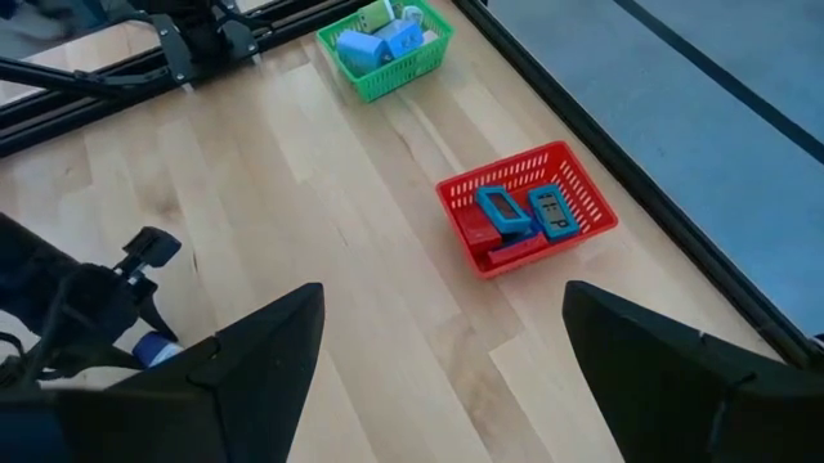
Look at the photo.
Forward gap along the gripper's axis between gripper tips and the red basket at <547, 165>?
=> 14.6 inches.
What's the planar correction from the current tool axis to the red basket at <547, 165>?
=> Right 5.7 inches / down 1.7 inches.
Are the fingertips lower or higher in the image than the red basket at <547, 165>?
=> Lower.
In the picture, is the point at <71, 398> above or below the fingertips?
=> Below.
